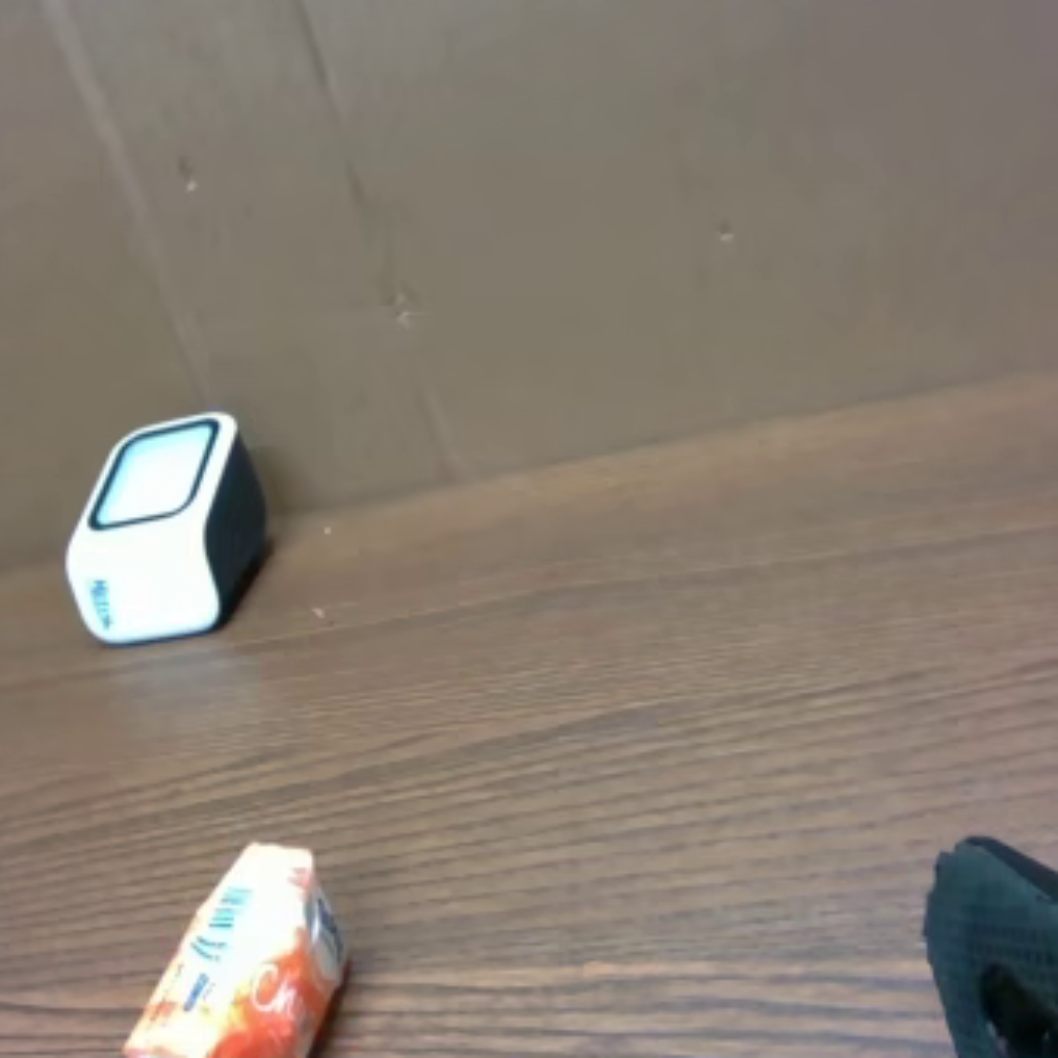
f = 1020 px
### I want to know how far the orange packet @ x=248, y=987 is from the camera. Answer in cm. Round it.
28

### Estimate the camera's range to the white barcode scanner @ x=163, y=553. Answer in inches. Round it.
22

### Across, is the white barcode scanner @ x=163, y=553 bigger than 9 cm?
Yes

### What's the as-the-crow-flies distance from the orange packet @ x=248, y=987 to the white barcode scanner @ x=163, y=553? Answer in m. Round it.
0.31

